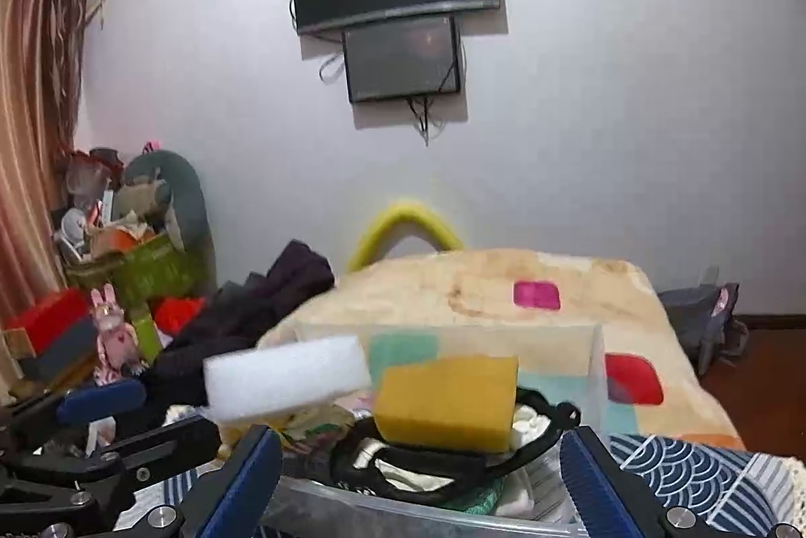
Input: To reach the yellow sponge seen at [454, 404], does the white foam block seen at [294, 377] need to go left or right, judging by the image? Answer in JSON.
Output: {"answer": "right"}
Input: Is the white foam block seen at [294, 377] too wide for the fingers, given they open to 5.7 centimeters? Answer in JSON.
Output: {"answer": false}
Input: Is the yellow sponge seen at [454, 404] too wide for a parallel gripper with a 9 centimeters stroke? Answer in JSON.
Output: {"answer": false}
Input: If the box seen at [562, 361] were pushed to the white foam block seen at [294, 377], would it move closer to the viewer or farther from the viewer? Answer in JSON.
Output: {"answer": "closer"}
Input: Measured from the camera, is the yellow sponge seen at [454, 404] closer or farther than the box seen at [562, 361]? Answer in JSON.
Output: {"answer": "closer"}
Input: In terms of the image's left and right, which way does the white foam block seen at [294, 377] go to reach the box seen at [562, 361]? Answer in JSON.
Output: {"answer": "right"}
